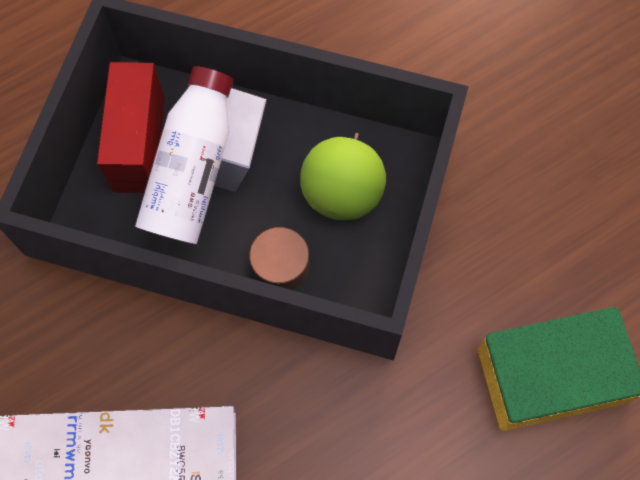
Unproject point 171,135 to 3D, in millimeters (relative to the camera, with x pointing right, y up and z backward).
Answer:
(-102, 72, -615)

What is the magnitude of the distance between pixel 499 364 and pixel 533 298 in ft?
0.27

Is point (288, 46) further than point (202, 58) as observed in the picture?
No

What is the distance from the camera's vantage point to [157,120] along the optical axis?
71.9cm

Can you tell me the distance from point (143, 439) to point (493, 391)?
9.98 inches

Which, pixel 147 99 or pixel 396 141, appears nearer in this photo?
pixel 147 99

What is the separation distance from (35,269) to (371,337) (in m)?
0.27

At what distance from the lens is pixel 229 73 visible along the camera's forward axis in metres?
0.74

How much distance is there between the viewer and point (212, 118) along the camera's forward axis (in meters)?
0.62

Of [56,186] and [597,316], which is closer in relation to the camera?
[597,316]

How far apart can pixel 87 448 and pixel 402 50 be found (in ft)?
1.35

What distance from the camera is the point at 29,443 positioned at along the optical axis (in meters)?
0.63

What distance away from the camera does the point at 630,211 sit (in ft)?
2.34

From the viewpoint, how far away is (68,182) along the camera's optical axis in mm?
721

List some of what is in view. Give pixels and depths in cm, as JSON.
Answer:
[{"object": "sponge", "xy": [560, 368], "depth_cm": 62.7}, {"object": "cylinder", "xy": [280, 258], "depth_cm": 67.2}]

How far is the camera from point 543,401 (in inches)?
24.38

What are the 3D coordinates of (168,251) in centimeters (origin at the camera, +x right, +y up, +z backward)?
(-11.9, -0.9, -70.0)

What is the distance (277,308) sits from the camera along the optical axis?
630 millimetres
